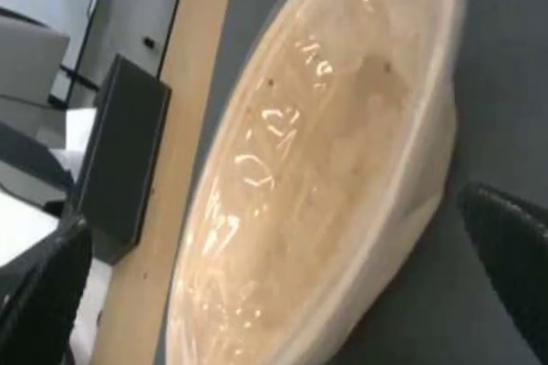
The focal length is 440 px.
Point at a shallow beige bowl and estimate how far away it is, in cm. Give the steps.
Location: (319, 190)
Endpoints: (218, 131), (430, 216)
Apparent size = √((430 - 218)² + (216 - 131)²) = 228 px
Physical size ≈ 12.4 cm
Distance from the camera = focal length · physical size / apparent size = 440 · 12.4 / 228 = 23.9 cm
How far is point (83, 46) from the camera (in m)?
2.573
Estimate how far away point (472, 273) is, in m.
0.180
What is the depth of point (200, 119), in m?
0.538
